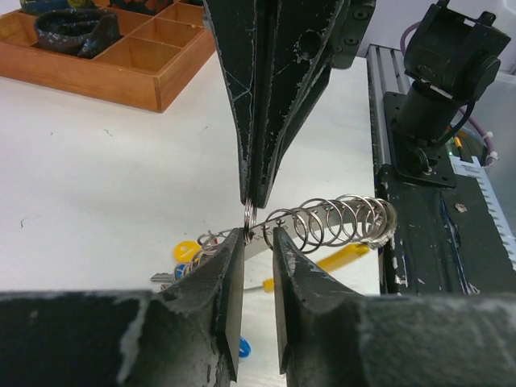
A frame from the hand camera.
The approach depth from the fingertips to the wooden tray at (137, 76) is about 26 centimeters.
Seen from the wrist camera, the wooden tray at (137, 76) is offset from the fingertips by 14 centimeters to the left.
